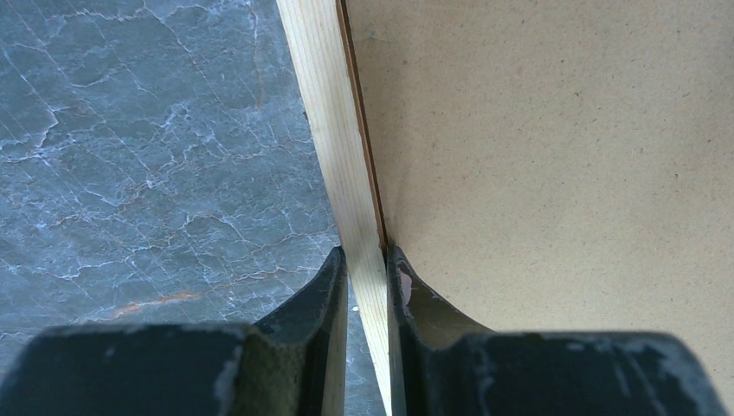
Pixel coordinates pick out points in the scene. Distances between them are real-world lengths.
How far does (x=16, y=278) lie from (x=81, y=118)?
110mm

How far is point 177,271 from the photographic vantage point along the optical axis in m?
0.176

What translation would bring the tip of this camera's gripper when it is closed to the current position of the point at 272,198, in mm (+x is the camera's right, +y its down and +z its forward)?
(-39, -23, 1)

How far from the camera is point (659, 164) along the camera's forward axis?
5.20 inches

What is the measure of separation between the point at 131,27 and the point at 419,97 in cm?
9.4

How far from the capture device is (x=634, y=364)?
32 millimetres

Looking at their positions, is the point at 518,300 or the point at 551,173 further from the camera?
the point at 518,300

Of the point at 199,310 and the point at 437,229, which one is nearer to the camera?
the point at 437,229

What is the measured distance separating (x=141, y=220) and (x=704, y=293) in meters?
0.251

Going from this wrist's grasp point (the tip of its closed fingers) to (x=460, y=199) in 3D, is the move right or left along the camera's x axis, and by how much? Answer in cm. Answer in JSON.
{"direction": "right", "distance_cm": 3.6}

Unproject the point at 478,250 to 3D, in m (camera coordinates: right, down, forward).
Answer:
(0.044, 0.017, 0.158)

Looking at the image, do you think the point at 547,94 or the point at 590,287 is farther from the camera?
the point at 590,287

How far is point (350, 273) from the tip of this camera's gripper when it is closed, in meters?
0.012

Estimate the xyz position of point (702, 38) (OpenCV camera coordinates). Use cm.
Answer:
(9.7, -5.1, 11.0)

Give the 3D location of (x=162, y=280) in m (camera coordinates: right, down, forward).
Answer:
(-0.102, 0.034, 0.180)

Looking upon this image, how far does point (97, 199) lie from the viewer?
0.509 ft

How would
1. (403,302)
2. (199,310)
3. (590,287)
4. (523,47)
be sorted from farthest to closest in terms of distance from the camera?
1. (199,310)
2. (590,287)
3. (523,47)
4. (403,302)

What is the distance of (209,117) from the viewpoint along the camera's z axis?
0.435ft

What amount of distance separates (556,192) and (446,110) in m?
0.055

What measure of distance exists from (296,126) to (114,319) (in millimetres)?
157

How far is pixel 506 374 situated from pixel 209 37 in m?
0.127

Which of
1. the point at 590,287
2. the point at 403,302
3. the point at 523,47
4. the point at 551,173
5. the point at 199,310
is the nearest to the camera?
the point at 403,302

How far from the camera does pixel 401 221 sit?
0.493 ft

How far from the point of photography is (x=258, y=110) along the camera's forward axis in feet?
0.427

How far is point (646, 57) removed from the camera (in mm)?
113

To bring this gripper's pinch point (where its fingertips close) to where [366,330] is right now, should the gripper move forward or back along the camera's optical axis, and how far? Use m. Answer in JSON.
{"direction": "forward", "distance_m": 0.026}

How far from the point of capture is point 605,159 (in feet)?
0.433
